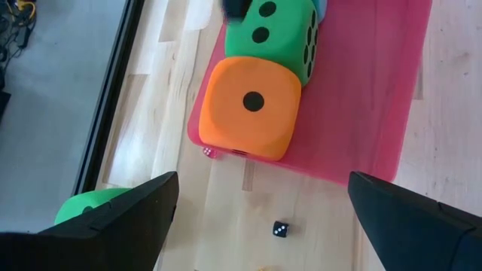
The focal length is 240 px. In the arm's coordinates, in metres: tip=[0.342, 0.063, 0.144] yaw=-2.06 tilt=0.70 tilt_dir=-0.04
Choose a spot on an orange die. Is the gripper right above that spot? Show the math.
Orange die: at (253, 91)
Going straight down, the gripper lands at: (306, 194)
Gap right in the picture: about -0.028 m
Gap up in the picture: about 0.082 m
Picture right, in the arm's axes = (cos(yaw), sin(yaw)) = (cos(-2.06), sin(-2.06)) = (-0.470, -0.883)
Picture up, in the arm's axes = (-sin(yaw), cos(yaw)) = (0.883, -0.470)
Move = gap right * picture right + gap up * picture up = -0.028 * (-0.470, -0.883) + 0.082 * (0.883, -0.470) = (0.086, -0.014) m
Target = tip + move = (0.342, 0.063) + (0.086, -0.014) = (0.428, 0.049) m
Distance to move = sqrt(0.086^2 + (-0.014)^2) = 0.087 m
Lined up (within 0.02 m)? 0.087 >= 0.02, so no
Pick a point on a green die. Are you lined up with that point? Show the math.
Green die: at (275, 35)
Going straight down, the gripper lands at: (306, 194)
Gap right in the picture: about -0.009 m
Gap up in the picture: about 0.136 m
Picture right, in the arm's axes = (cos(yaw), sin(yaw)) = (cos(-2.06), sin(-2.06)) = (-0.470, -0.883)
Picture up, in the arm's axes = (-sin(yaw), cos(yaw)) = (0.883, -0.470)
Move = gap right * picture right + gap up * picture up = -0.009 * (-0.470, -0.883) + 0.136 * (0.883, -0.470) = (0.124, -0.056) m
Target = tip + move = (0.342, 0.063) + (0.124, -0.056) = (0.466, 0.007) m
Distance to move = sqrt(0.124^2 + (-0.056)^2) = 0.136 m
Lined up (within 0.02 m)? 0.136 >= 0.02, so no
